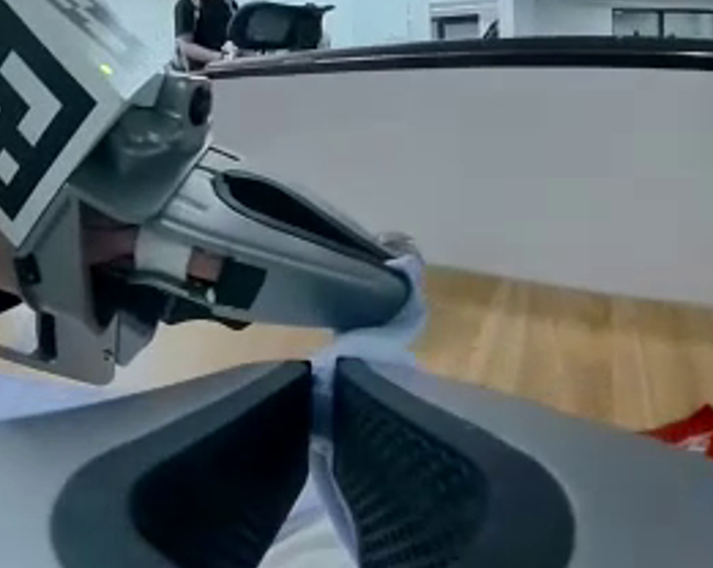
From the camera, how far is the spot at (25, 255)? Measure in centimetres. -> 11.4
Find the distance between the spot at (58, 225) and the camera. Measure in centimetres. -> 11.1
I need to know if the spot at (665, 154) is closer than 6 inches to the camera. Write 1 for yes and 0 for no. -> 0
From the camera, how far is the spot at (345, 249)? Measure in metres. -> 0.164
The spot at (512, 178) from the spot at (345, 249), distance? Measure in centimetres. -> 30.8
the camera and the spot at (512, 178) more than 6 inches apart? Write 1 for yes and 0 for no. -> 1
